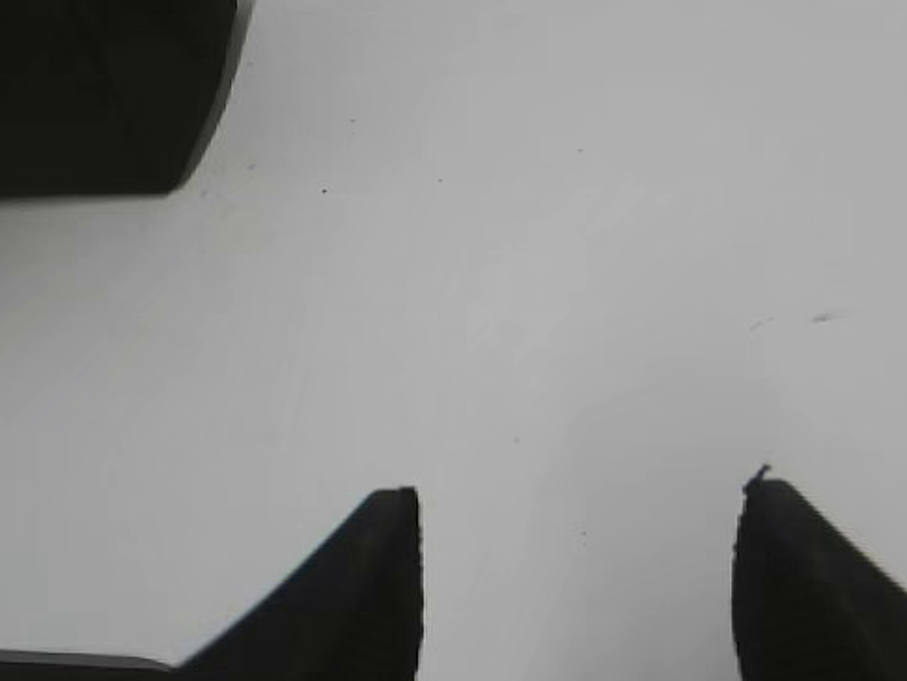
<question>Distance and direction, both horizontal and vertical, from the gripper's aim to the bag at (92, 68)? Report lengths in inches.</question>
<answer>To face the bag at (92, 68) head-on, the hand should translate 7.6 inches to the left and 1.2 inches up.</answer>
<question>Compute the depth of the bag at (92, 68) in camera coordinates. Report lengths in inches.</question>
<answer>From the lens, the bag at (92, 68) is about 14.8 inches away.</answer>
